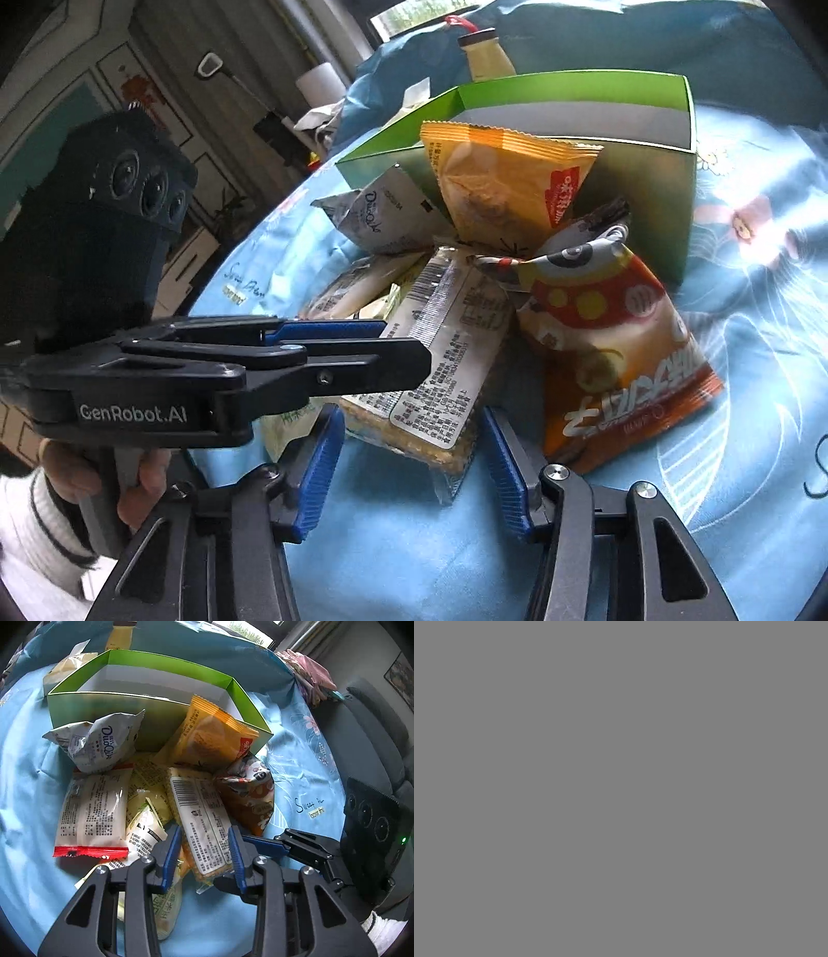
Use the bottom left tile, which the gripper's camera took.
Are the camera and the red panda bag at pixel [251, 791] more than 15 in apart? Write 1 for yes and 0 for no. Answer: 0
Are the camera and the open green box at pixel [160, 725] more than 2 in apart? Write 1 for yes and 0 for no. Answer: 1
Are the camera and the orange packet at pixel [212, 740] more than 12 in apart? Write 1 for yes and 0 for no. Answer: 0
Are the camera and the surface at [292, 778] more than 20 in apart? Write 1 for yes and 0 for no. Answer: 0
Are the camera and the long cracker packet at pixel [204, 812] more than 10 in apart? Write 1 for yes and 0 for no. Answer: 0
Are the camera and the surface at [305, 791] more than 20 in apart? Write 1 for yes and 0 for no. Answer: 0
